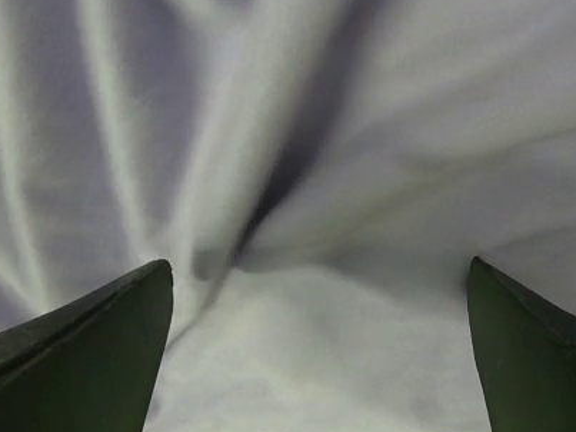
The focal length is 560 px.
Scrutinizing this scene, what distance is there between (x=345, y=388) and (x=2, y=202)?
14.3 cm

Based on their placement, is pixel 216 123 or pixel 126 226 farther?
pixel 126 226

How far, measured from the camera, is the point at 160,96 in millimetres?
163

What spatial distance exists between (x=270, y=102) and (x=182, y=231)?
0.179 feet

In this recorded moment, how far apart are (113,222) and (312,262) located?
7.3cm

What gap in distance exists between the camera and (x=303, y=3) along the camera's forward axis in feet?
0.436

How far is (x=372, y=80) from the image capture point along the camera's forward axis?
0.440ft

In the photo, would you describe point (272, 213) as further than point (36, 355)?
Yes

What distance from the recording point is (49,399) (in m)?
0.091

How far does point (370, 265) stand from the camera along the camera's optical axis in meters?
0.159

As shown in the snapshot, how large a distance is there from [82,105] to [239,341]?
0.092 m

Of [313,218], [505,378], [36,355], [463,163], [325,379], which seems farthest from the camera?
[325,379]

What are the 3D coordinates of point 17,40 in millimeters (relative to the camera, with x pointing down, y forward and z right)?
(-54, 177, -82)

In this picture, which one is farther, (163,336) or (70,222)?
(70,222)

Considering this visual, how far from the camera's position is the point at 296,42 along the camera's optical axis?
0.453ft

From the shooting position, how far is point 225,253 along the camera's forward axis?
0.175 metres

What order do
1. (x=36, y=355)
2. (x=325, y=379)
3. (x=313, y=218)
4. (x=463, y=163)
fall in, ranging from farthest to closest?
(x=325, y=379), (x=313, y=218), (x=463, y=163), (x=36, y=355)

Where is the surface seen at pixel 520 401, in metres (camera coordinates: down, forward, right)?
(0.034, 0.101, 0.043)

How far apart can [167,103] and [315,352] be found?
0.297 ft

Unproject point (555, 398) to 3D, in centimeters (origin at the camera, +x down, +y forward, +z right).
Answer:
(2.9, 8.5, 4.2)

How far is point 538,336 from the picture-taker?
92 mm

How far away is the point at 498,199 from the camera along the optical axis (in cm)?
13.4
